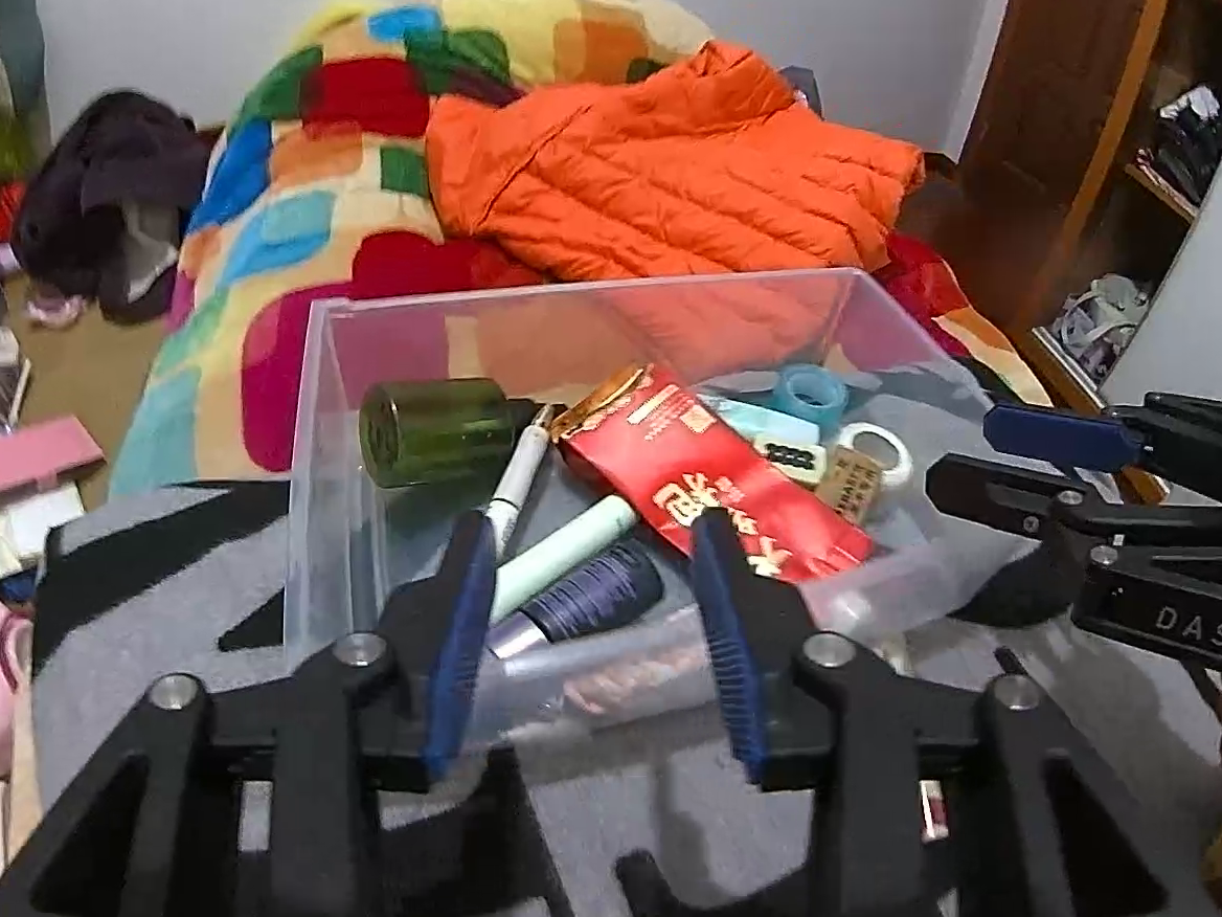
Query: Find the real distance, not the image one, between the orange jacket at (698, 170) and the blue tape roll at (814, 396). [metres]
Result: 0.310 metres.
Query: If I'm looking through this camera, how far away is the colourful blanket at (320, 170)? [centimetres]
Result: 62.7 centimetres.
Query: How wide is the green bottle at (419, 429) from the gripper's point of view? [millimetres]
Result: 38 millimetres.
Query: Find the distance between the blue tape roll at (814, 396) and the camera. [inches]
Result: 12.6 inches.
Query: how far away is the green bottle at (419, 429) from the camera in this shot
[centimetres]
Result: 23.2 centimetres.
